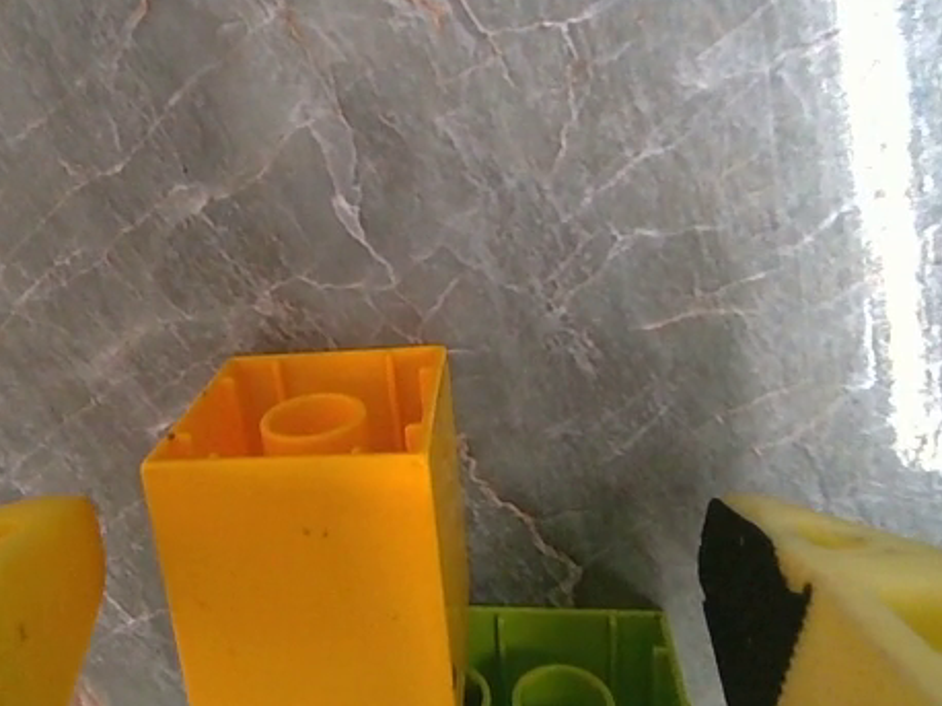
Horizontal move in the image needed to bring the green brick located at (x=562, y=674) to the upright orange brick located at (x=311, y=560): left.
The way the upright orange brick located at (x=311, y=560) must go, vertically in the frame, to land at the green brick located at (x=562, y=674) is down.
